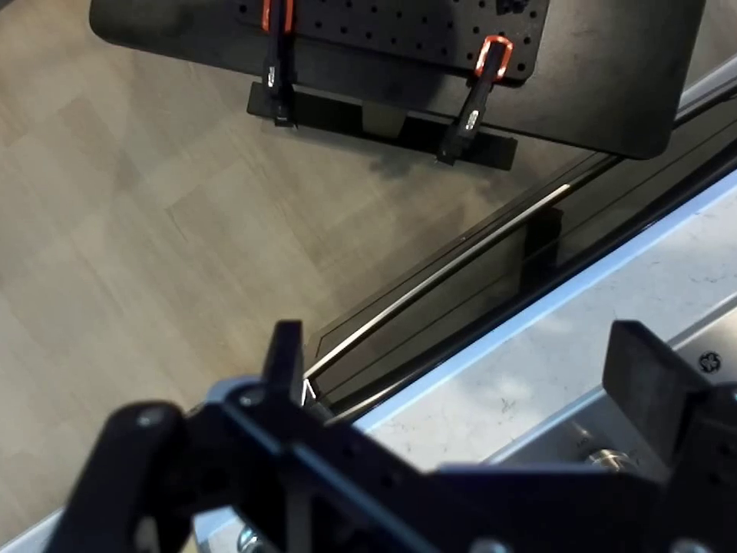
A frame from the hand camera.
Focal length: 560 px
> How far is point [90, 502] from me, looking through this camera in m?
0.08
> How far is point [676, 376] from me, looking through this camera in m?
0.13
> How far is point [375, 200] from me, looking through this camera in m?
1.33
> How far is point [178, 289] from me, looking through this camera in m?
1.35
